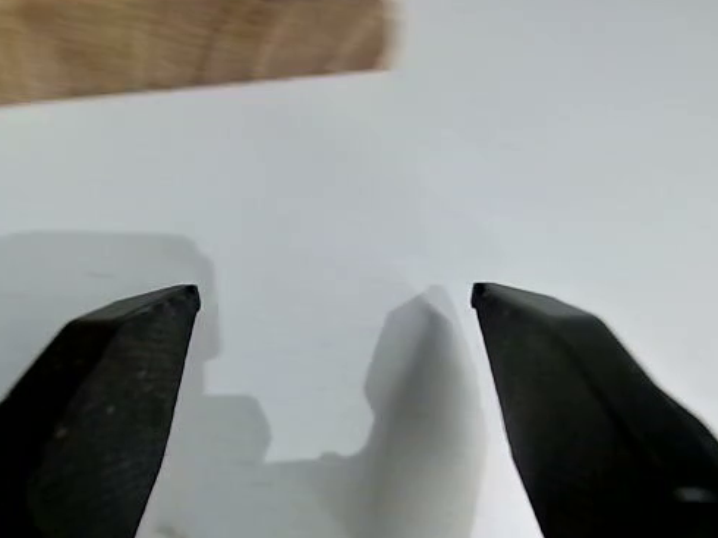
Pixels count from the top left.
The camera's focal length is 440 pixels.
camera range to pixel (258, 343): 10.9 centimetres
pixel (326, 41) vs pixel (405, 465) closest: pixel (405, 465)
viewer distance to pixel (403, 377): 11.1 centimetres
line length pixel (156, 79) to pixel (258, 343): 8.7 centimetres
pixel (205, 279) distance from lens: 11.4 centimetres
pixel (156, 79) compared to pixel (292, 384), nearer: pixel (292, 384)
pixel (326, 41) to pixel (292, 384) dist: 10.4 centimetres
